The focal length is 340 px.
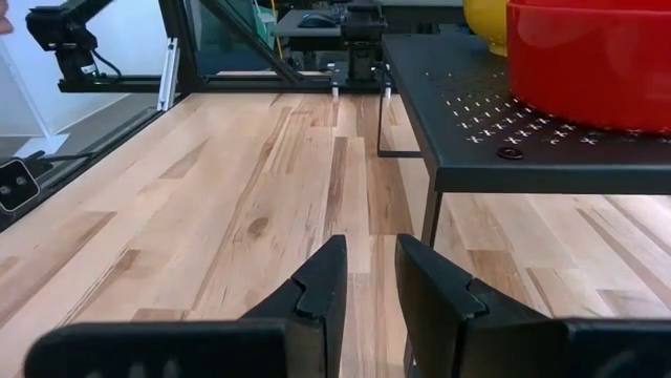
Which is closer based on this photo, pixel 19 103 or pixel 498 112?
pixel 498 112

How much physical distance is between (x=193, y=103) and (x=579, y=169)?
26.97 inches

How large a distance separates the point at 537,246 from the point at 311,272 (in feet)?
0.99

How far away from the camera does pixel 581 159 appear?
127 millimetres

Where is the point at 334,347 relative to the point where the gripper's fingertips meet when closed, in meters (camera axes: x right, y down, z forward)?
(-0.012, 0.015, -0.037)

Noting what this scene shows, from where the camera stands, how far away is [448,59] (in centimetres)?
27.7

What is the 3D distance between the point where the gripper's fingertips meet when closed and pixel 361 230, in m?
0.23

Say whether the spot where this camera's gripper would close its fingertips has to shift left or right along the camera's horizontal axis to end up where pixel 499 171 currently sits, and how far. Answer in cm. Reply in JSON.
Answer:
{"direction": "right", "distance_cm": 4.8}

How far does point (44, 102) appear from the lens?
234.5 centimetres

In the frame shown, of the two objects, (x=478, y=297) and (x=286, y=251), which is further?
(x=286, y=251)

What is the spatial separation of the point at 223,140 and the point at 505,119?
44.5 cm

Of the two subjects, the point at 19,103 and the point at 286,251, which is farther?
the point at 19,103

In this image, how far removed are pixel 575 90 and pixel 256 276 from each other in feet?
0.82

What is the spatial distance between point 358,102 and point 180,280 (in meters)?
0.49

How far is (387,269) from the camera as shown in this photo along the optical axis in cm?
29.3

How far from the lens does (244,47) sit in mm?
791

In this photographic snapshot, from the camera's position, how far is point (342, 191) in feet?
1.30

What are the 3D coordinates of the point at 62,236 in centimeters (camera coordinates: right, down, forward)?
(-27.1, 4.5, 32.8)

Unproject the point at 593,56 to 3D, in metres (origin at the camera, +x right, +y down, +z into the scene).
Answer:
(0.102, -0.054, 0.135)

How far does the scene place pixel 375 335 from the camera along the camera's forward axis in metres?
0.24

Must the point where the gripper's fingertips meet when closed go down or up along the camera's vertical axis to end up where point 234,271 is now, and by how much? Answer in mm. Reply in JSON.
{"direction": "down", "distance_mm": 51}

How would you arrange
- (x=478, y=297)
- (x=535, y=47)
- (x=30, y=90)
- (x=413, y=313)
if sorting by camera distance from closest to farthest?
(x=478, y=297)
(x=413, y=313)
(x=535, y=47)
(x=30, y=90)

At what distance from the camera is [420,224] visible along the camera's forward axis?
13.60 inches

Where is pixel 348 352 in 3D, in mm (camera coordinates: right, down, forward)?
(6, 110, 229)

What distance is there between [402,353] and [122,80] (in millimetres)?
824

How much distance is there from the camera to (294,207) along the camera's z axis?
37.1 cm

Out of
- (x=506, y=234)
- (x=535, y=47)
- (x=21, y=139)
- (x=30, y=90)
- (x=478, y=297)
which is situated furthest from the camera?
(x=21, y=139)
